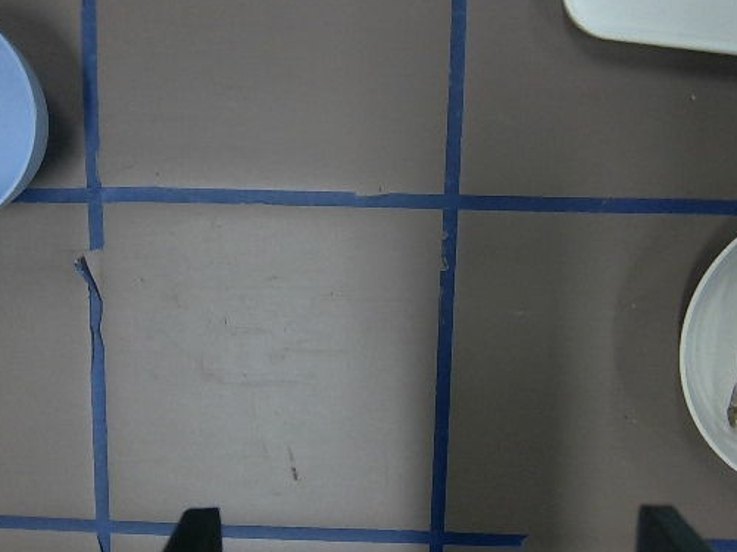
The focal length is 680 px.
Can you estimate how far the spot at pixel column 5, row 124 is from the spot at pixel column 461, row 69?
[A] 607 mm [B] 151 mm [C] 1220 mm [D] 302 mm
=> D
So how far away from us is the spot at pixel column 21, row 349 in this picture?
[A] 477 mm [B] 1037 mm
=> A
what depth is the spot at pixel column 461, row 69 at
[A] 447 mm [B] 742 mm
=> A
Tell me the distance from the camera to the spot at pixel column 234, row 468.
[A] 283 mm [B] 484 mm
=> B
